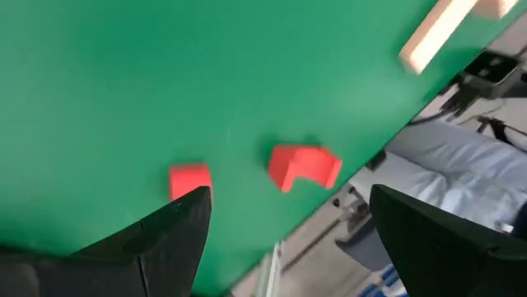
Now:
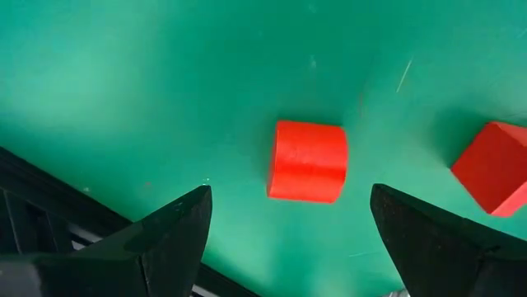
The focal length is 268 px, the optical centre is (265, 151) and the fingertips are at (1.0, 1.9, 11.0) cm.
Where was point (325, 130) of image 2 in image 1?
[196, 166]
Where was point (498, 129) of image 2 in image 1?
[279, 148]
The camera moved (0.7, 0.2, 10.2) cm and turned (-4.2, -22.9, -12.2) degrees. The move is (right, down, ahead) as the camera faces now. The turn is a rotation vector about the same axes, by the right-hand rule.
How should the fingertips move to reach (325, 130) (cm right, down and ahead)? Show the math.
Same point in image 1: (196, 166)
Lens distortion: small, but the shift is too small to rely on once the turn is undone
Estimated depth ≈ 10.9 cm
Right of the camera = (x − centre x) × depth / focal length = (325 − 265) × 10.9 / 268 = 2.4 cm
Down from the camera = (y − centre y) × depth / focal length = (130 − 151) × 10.9 / 268 = -0.9 cm
From the fingertips = (right, down, depth) − fingertips = (2.4, -0.9, 10.9) − (1.0, 1.9, 11.0) = (1.4, -2.8, -0.1) cm
Is that point where the fingertips would close? no
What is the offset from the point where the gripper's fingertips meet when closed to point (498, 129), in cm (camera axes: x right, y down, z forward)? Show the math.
Same point in image 1: (279, 148)
Lens distortion: small
Without the rotation = (279, 148) rotated by (4.2, 22.9, 12.2) degrees = (397, 143)
Disparity in x = 397 − 498 = -101 px
Pixels from centre = 397 − 265 = 132 px
Depth = (focal length × move right − pixels from centre × move ahead) / disparity = (268 × 0.7 − 132 × 10.2) / (-101) = (187.6 − 1346.4) / (-101) = -1158.8 / (-101) = 11.5 cm
Right of the camera ≈ 10.2 cm
Down from the camera ≈ -0.9 cm
From the fingertips = (right, down, depth) − fingertips = (10.2, -0.9, 11.5) − (1.0, 1.9, 11.0) = (9.2, -2.8, 0.5) cm
Is that point where the fingertips would close? no
